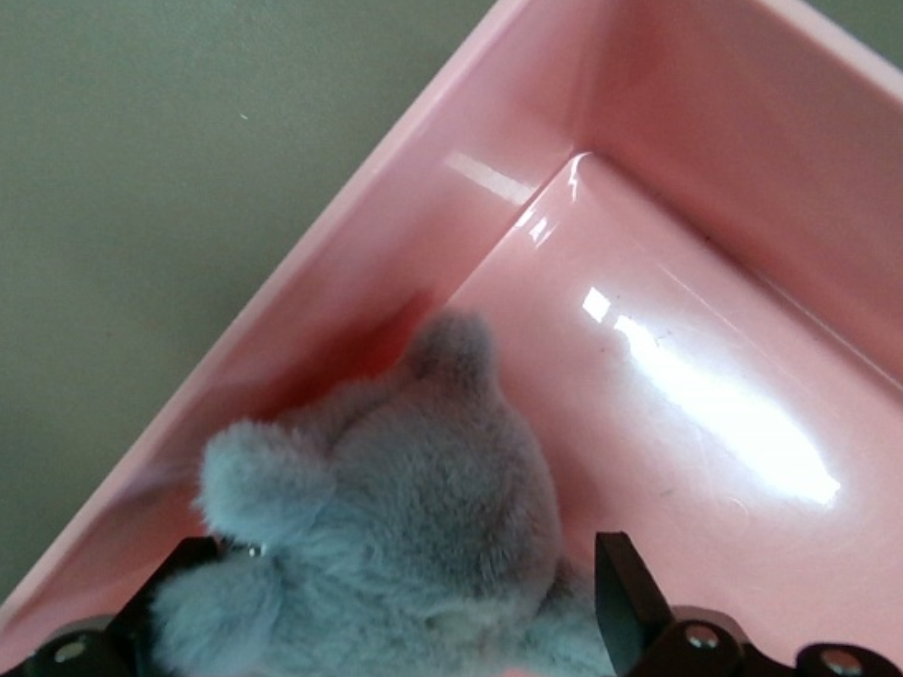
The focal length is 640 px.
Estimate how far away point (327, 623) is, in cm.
12.9
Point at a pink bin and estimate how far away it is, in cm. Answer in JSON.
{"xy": [700, 212], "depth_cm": 18.8}
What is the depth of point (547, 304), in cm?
20.1
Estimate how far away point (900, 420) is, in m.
0.183
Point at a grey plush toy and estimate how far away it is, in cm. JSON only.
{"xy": [397, 572], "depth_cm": 12.9}
